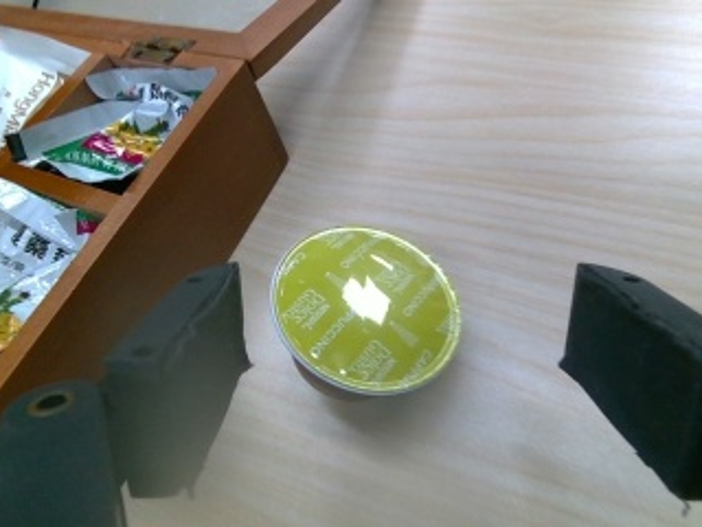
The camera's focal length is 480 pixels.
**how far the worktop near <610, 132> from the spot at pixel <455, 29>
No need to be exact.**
About 95 millimeters.

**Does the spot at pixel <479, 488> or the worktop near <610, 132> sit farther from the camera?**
The worktop near <610, 132>.

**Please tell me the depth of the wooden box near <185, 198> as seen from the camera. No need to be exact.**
About 160 millimeters.

